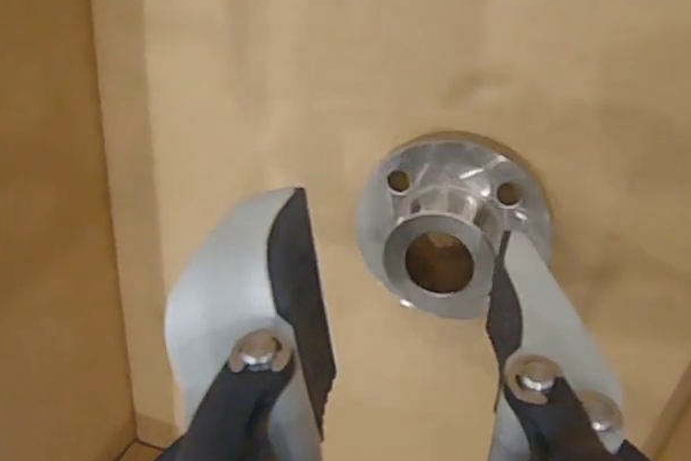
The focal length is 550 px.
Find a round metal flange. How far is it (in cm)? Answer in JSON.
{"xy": [434, 212], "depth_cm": 14.0}
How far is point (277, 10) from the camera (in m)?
0.141
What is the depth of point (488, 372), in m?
0.177
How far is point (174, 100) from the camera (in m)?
0.159
